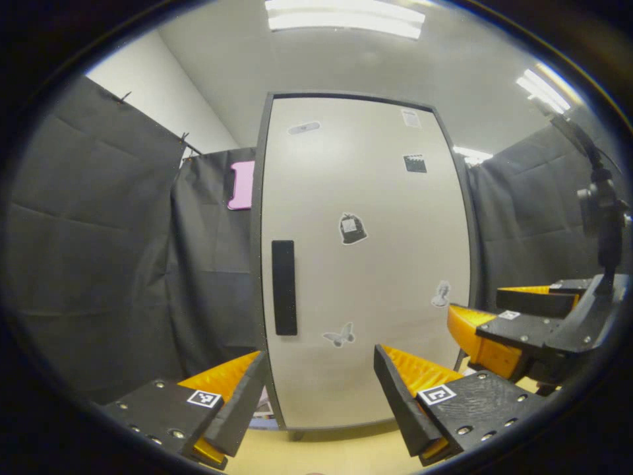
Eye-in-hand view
farther of the spot at <273, 115> and the spot at <155, 298> = spot at <155, 298>
the spot at <206, 285> distance from viewpoint (centimeters) = 87.9
depth reading for the spot at <227, 349> (centimeters) = 82.6
the spot at <281, 208> z-depth (centimeters) = 31.8
